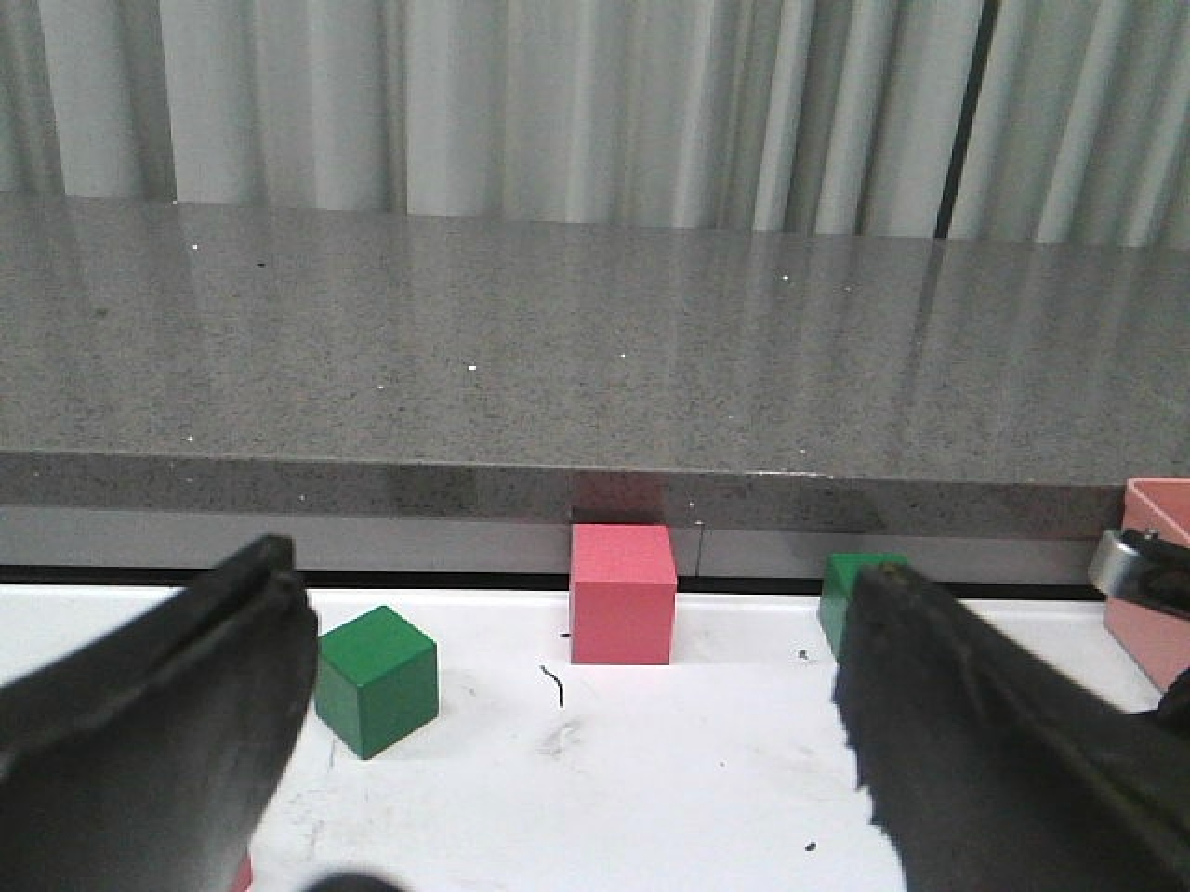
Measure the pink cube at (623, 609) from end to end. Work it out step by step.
Real size ≈ 8.2 cm
Endpoints: (623, 524), (623, 662)
Size in pixels = 662 - 524 = 138 px
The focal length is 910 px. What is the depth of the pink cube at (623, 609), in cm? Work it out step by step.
Distance from the camera = focal length · real size / size in pixels = 910 · 8.2 / 138 = 54.1 cm
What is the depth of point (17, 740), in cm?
6.4
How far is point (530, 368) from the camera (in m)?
0.706
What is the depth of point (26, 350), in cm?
68.4
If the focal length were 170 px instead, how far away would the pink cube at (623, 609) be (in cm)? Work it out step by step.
Distance from the camera = focal length · real size / size in pixels = 170 · 8.2 / 138 = 10.1 cm
